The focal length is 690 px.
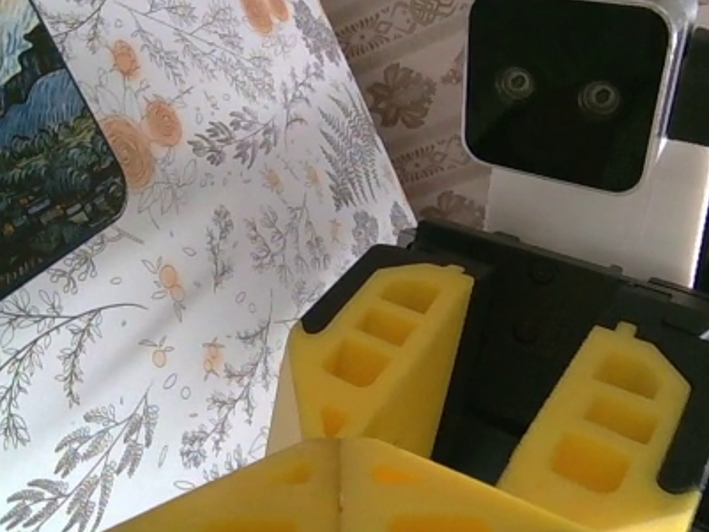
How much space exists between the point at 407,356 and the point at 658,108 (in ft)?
0.23

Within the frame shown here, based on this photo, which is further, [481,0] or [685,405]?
[481,0]

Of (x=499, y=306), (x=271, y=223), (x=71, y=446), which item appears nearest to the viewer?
(x=499, y=306)

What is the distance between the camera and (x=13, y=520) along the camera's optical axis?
0.24 m

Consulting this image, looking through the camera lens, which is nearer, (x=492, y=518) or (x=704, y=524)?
(x=492, y=518)

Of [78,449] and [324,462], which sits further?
[78,449]

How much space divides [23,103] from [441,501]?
0.17 m

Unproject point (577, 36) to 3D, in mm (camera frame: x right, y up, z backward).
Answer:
(45, 46, -137)

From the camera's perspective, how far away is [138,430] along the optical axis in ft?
0.98

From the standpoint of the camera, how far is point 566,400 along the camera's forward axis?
0.397 feet

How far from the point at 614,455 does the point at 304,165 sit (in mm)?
412

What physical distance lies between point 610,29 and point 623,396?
7.0 cm

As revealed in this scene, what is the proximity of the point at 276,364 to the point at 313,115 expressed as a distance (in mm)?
222

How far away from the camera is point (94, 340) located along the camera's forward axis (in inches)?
11.41

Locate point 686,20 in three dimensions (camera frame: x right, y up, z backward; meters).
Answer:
(0.064, 0.048, -0.132)

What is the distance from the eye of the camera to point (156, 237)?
1.116 ft

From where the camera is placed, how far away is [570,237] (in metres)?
0.17

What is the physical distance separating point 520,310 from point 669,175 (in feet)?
0.14

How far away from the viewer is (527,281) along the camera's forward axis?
0.16 metres

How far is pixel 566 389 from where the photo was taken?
0.404ft

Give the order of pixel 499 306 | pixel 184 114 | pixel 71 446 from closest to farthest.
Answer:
pixel 499 306
pixel 71 446
pixel 184 114

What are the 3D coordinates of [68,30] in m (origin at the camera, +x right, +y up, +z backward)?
(-0.139, 0.114, -0.320)

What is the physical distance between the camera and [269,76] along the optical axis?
491 millimetres
